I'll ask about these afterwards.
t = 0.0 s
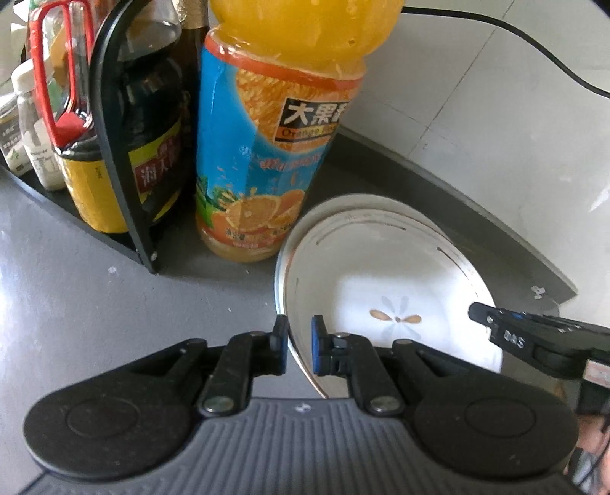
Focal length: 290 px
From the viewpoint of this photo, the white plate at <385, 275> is 25.4 cm away.
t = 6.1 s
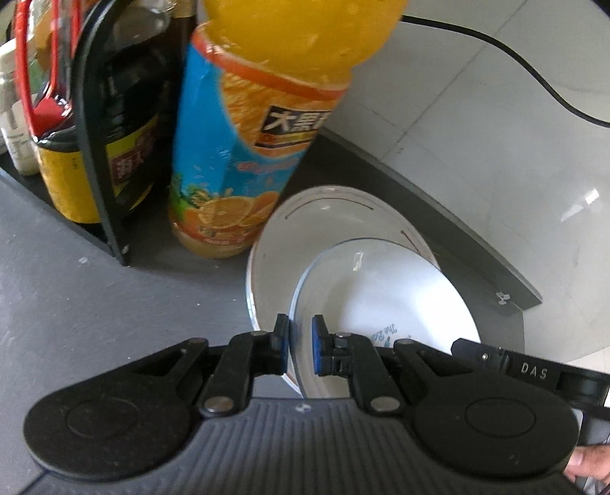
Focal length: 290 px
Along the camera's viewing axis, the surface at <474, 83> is 20.4 cm out.
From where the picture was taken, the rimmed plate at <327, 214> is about 26.1 cm away.
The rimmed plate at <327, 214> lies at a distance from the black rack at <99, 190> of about 19.3 cm.
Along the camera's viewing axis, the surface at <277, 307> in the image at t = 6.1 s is 21.6 cm out.
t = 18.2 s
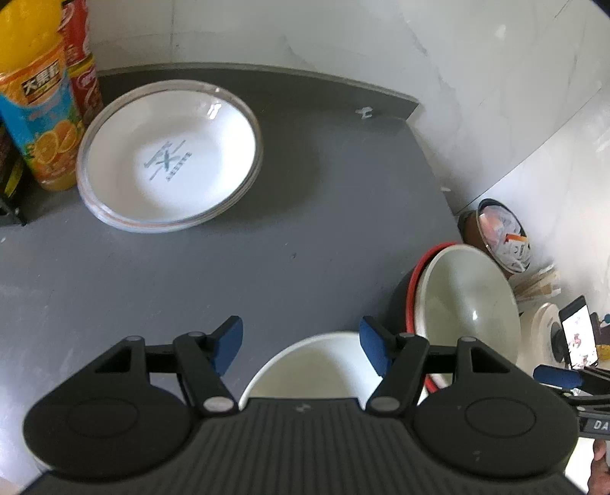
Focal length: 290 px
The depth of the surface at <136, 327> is 22.7 cm.
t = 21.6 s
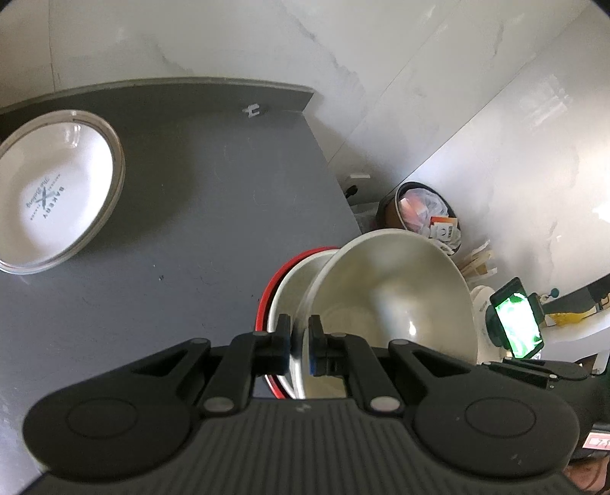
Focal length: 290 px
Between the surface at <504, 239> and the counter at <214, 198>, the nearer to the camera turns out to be the counter at <214, 198>.
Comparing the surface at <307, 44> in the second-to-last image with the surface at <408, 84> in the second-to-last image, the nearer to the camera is the surface at <307, 44> in the second-to-last image.
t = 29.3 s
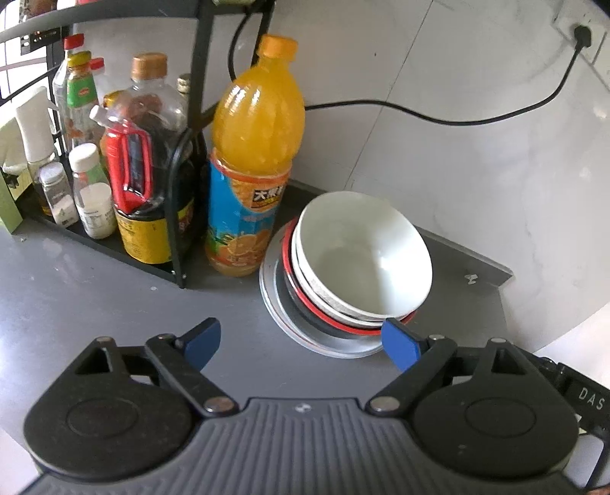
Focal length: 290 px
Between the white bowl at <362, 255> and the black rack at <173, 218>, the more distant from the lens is the white bowl.
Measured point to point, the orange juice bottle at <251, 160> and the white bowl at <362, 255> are 19.5 cm apart.
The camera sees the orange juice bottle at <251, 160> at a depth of 25.4 cm.
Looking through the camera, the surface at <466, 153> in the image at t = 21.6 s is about 75.2 cm away.
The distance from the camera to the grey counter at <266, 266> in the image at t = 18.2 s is 29.1 cm.
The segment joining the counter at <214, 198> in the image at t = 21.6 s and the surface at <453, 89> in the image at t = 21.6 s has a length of 63.5 cm.
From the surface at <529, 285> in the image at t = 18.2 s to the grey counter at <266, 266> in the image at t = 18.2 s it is 77.9 cm.
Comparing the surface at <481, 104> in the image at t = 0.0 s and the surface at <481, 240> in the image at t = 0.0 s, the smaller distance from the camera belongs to the surface at <481, 104> in the image at t = 0.0 s.
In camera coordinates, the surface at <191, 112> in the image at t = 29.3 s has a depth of 22.3 cm.
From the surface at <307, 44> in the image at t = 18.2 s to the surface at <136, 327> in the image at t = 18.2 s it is 42.6 cm.
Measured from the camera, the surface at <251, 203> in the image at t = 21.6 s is 36.1 cm away.
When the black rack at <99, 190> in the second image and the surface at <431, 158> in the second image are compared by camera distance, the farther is the surface at <431, 158> in the second image.
